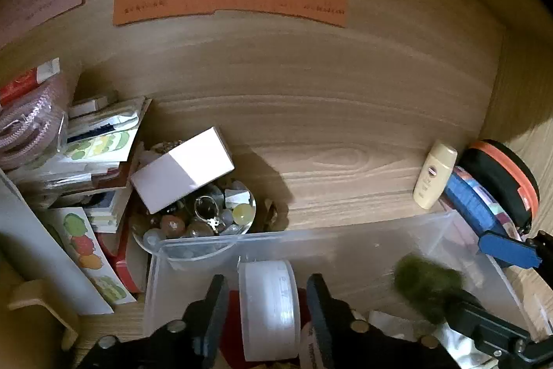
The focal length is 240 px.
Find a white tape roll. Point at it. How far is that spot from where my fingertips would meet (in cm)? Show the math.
Where the fingertips would meet: at (269, 283), depth ≈ 13.1 cm
White tape roll: at (268, 289), depth ≈ 12.3 cm
Forward = object depth − fingertip depth = 12.3 − 13.1 = -0.8 cm
Right of the fingertips ≈ 0.0 cm
Down from the fingertips ≈ 0.1 cm
Total distance = √(forward² + right² + down²) = √((-0.8)² + 0.0² + 0.1²) = 0.8 cm
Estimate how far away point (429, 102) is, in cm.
23.5
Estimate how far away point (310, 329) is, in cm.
12.3
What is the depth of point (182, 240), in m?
0.143
